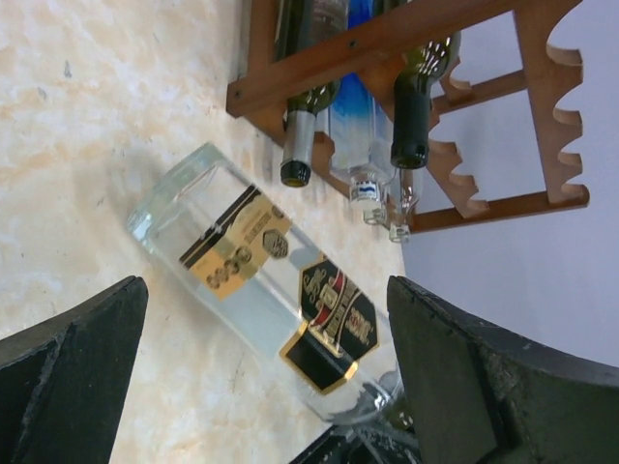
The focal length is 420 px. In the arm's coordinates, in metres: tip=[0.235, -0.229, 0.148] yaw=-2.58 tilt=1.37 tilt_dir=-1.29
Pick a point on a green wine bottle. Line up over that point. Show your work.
Green wine bottle: pixel (430, 58)
Where the gripper would land: (62, 319)
Error right in the picture ≈ 0.172 m
Error up in the picture ≈ 0.213 m
Picture right, in the arm's axes = (cos(yaw), sin(yaw)) = (cos(-2.58), sin(-2.58)) = (-0.846, -0.533)
Picture up, in the arm's axes = (-sin(yaw), cos(yaw)) = (0.533, -0.846)
Move = error right × picture right + error up × picture up = 0.172 × (-0.846, -0.533) + 0.213 × (0.533, -0.846) = (-0.032, -0.272) m
Goal = tip + move = (0.235, -0.229) + (-0.032, -0.272) = (0.203, -0.501) m
Length of the move = √((-0.032)² + (-0.272)²) = 0.274 m
Lined up to begin with (within 0.02 m)? 0.274 ≥ 0.02, so no
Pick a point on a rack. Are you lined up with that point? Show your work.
Rack: pixel (365, 50)
Where the gripper would land: (62, 319)
Error right in the picture ≈ 0.116 m
Error up in the picture ≈ 0.196 m
Picture right, in the arm's axes = (cos(yaw), sin(yaw)) = (cos(-2.58), sin(-2.58)) = (-0.846, -0.533)
Picture up, in the arm's axes = (-sin(yaw), cos(yaw)) = (0.533, -0.846)
Move = error right × picture right + error up × picture up = 0.116 × (-0.846, -0.533) + 0.196 × (0.533, -0.846) = (0.006, -0.228) m
Goal = tip + move = (0.235, -0.229) + (0.006, -0.228) = (0.241, -0.457) m
Length of the move = √(0.006² + (-0.228)²) = 0.228 m
Lined up (within 0.02 m)? 0.228 ≥ 0.02, so no
